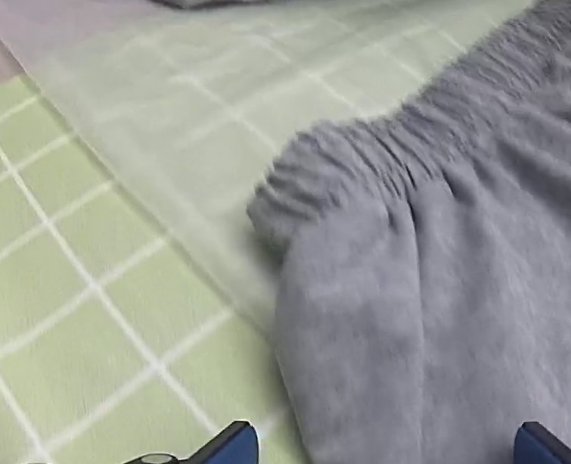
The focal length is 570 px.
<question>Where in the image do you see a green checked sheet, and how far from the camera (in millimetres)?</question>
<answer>(33, 264), 190 millimeters</answer>
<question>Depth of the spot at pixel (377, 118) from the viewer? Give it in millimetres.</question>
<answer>235 millimeters</answer>
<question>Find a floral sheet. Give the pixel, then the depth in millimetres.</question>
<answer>I can't spot any floral sheet.</answer>
